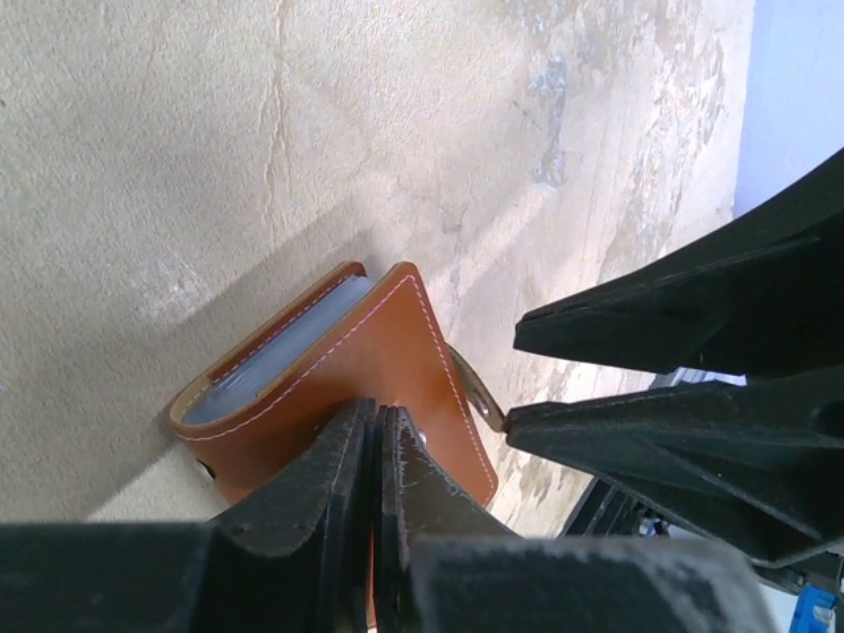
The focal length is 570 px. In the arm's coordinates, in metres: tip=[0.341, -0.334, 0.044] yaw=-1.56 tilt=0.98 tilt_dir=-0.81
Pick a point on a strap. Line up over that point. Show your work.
Strap: pixel (478, 394)
Spot straight below the gripper: (296, 383)
Gap right in the image ≈ 0.054 m
Gap up in the image ≈ -0.011 m
Image right, in the arm's axes = (cos(yaw), sin(yaw)) = (cos(-1.56), sin(-1.56)) = (0.011, -1.000)
Image up, in the arm's axes = (-sin(yaw), cos(yaw)) = (1.000, 0.011)
Move = gap right × image right + gap up × image up = 0.054 × (0.011, -1.000) + (-0.011) × (1.000, 0.011) = (-0.010, -0.054) m
New position = tip + move = (0.341, -0.334) + (-0.010, -0.054) = (0.331, -0.388) m
Length of the move = √((-0.010)² + (-0.054)²) = 0.055 m
Lined up to begin with (within 0.02 m)? 0.055 ≥ 0.02, so no
